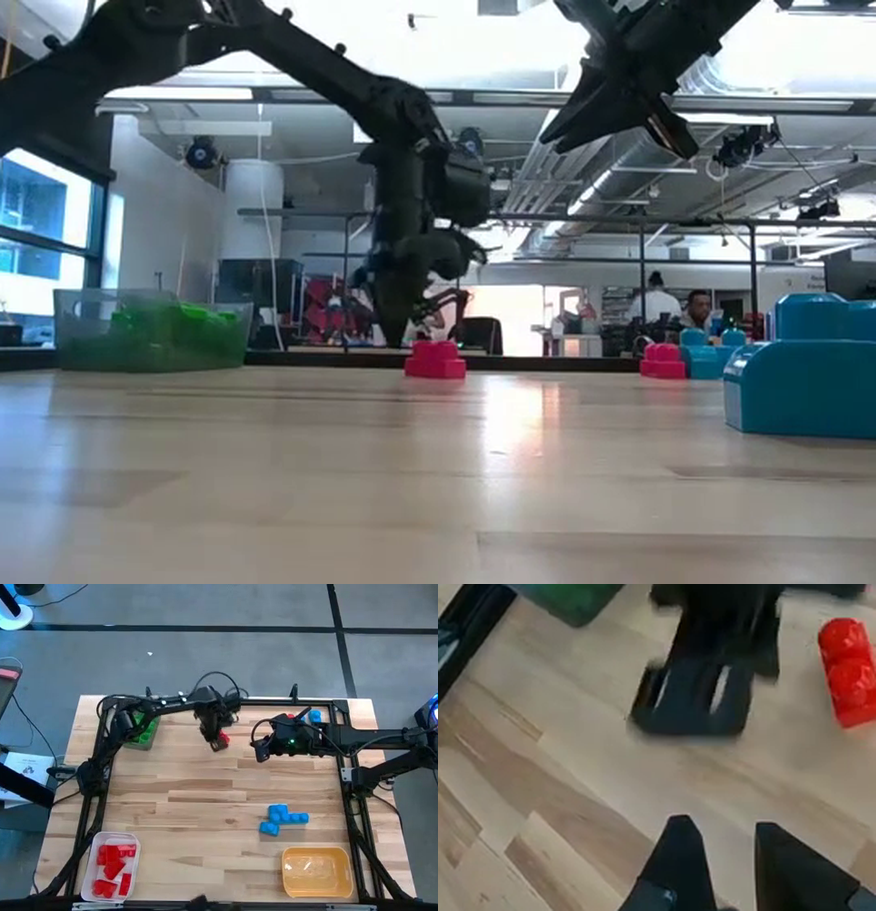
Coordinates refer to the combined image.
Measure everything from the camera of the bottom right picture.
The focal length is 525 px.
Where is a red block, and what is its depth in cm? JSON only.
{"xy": [851, 673], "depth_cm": 31.3}
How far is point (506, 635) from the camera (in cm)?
56.2
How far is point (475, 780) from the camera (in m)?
0.493
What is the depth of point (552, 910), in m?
0.394
